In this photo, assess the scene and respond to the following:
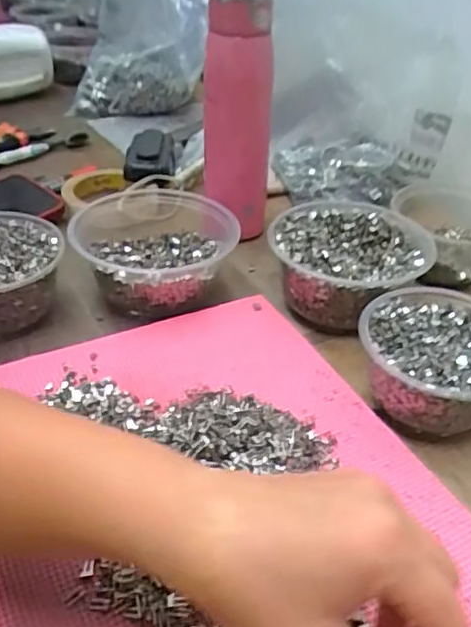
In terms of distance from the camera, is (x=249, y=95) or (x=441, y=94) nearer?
(x=249, y=95)

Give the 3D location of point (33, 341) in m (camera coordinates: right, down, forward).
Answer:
(-0.161, 0.023, 0.497)

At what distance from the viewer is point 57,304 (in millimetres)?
527

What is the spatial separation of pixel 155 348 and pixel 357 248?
20.3 centimetres

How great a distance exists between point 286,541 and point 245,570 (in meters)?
0.018

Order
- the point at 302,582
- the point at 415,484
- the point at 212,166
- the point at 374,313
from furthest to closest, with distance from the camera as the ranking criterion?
the point at 212,166 > the point at 374,313 > the point at 415,484 > the point at 302,582

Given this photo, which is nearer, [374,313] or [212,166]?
[374,313]

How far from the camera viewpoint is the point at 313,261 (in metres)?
0.495

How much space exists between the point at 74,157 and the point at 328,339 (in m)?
0.447

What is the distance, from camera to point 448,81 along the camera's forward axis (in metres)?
0.628

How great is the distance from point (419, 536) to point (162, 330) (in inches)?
11.74

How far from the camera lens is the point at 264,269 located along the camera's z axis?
594mm

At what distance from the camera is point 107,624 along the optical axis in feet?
0.985

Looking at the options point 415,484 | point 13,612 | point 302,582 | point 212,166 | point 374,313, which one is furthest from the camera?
point 212,166

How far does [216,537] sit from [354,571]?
1.96 inches

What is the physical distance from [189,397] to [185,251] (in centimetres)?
17.1

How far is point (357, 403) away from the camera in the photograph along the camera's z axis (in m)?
0.428

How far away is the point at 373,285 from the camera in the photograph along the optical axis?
0.469 meters

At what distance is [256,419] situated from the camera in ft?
1.255

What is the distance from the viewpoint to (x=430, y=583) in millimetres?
213

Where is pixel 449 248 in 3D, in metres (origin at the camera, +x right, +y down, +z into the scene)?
(0.203, -0.061, 0.583)

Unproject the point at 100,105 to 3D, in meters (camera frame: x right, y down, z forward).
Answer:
(-0.188, -0.290, 0.881)

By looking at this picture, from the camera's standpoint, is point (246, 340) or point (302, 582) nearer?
point (302, 582)
